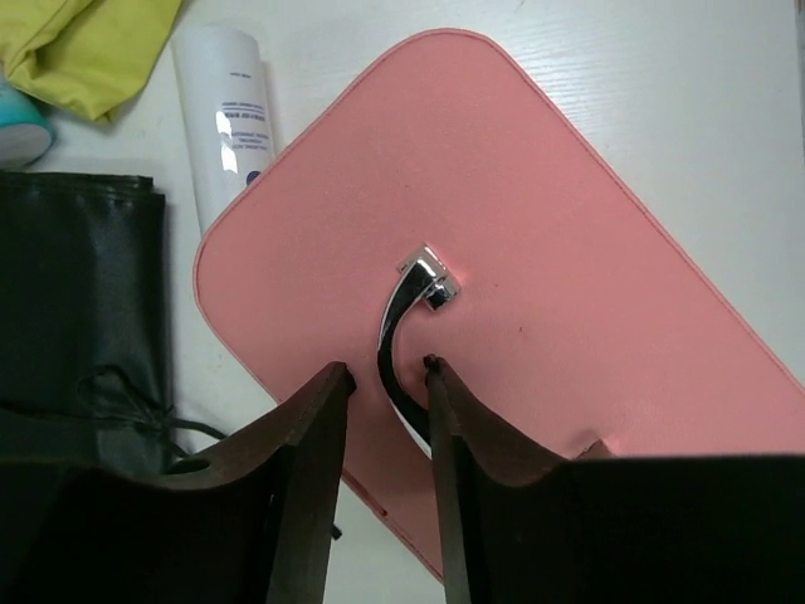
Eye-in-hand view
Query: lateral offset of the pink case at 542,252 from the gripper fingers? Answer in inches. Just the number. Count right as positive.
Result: +1.8
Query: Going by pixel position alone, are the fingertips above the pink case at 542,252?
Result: no
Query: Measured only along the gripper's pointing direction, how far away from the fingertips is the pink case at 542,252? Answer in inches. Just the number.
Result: 0.9
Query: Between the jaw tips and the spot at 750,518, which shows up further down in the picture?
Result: the spot at 750,518
